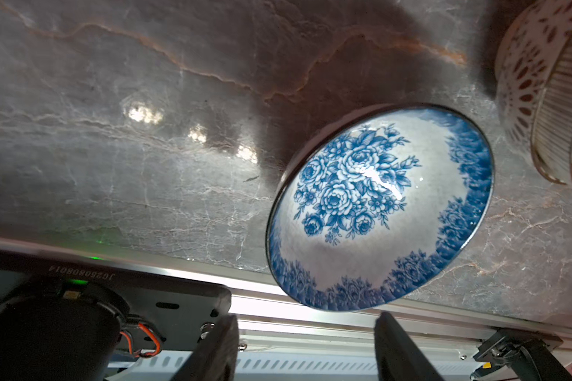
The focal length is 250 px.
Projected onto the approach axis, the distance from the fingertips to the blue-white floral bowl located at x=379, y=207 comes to 3.3 inches.
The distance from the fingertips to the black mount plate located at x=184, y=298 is 5.0 inches.
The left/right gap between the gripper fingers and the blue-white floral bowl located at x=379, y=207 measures 2.0 inches right.
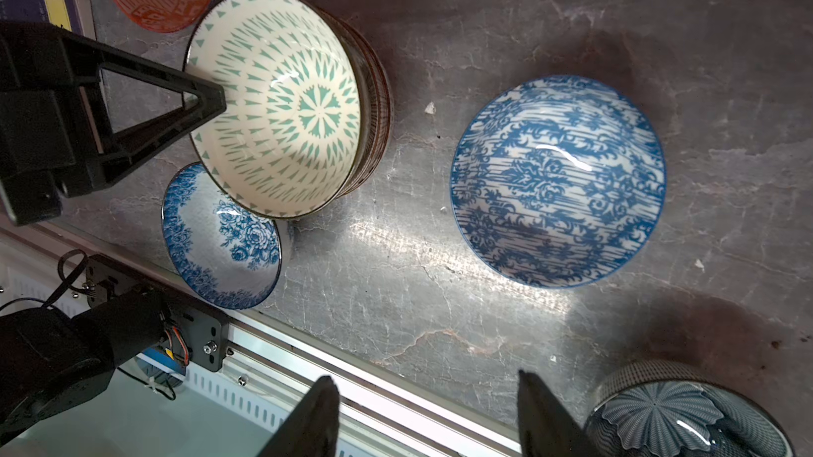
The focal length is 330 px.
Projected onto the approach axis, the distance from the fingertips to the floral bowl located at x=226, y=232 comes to 8.3 inches.
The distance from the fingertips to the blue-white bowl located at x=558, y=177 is 7.3 inches.
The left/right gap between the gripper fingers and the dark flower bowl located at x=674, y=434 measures 7.4 inches right.
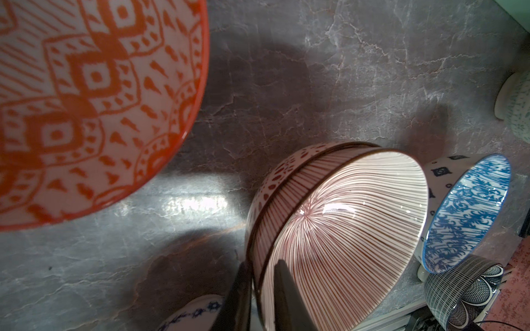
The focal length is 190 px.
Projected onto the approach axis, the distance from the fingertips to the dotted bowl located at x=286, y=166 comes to 0.9 inches.
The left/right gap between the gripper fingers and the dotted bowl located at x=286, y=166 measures 0.5 inches right.
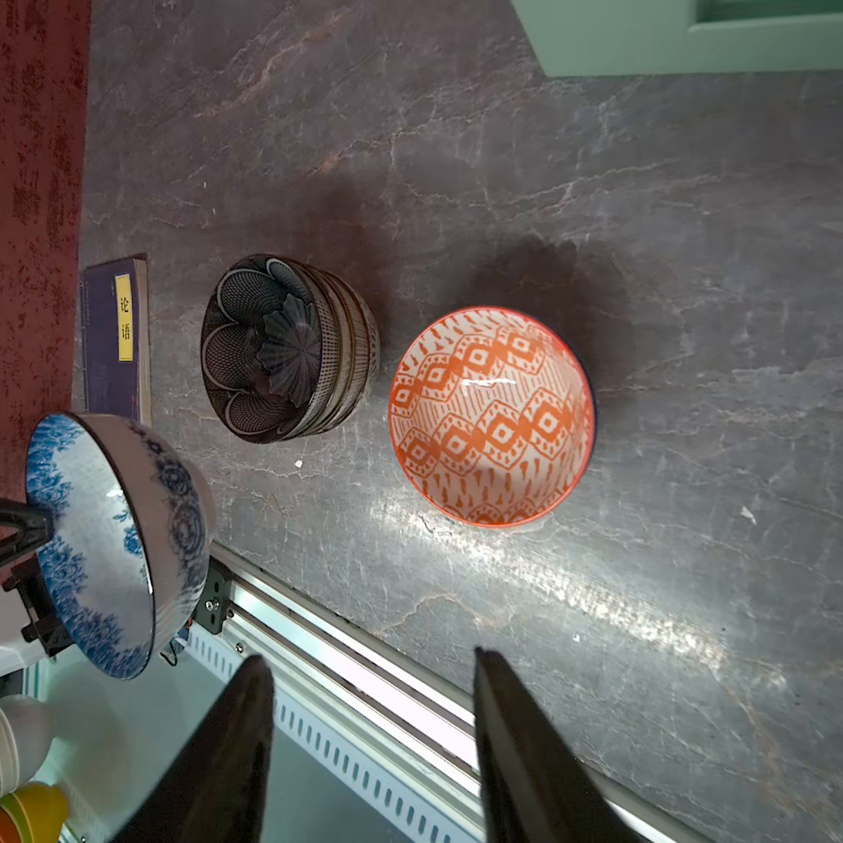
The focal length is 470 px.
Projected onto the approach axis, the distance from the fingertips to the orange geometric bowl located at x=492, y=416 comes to 8.6 inches.
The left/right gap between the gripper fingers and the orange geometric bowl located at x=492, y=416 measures 3.2 inches right.
